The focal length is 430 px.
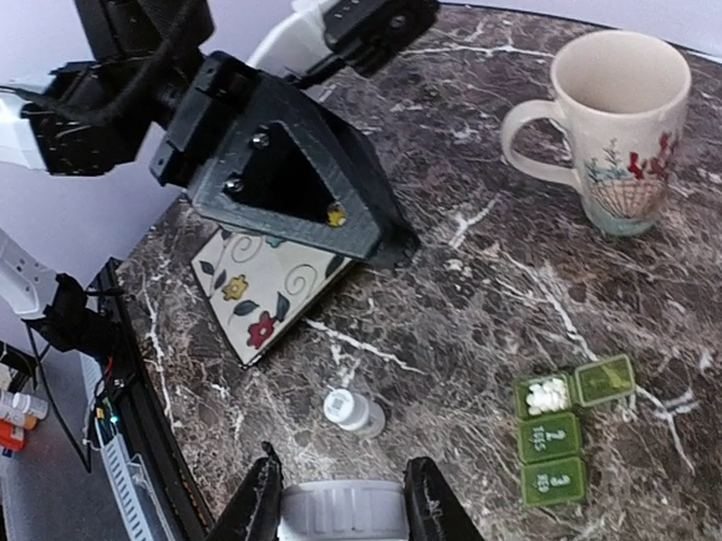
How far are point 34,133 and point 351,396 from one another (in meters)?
0.282

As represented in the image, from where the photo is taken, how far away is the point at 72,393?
21.71 inches

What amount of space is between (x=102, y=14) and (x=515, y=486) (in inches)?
15.15

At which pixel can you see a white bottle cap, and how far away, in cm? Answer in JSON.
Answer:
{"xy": [340, 519], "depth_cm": 7.5}

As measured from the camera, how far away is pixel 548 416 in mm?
251

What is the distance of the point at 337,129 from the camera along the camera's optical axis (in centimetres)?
19.6

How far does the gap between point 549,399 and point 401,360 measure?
12.7 centimetres

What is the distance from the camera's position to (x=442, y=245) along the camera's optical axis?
15.13 inches

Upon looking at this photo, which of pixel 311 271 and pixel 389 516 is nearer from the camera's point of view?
pixel 389 516

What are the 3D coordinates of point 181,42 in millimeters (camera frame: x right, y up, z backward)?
(-95, 121, -190)

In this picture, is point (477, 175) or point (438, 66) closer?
point (477, 175)

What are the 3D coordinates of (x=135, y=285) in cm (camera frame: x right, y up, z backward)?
(-35.5, -2.5, -60.8)

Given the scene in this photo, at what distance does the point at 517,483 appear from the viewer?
0.258 metres

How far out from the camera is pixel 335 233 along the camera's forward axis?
0.153m

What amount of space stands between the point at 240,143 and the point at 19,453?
2.610 feet

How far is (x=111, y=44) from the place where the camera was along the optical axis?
18.4cm

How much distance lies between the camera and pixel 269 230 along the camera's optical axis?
16.1cm

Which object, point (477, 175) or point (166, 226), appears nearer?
point (477, 175)
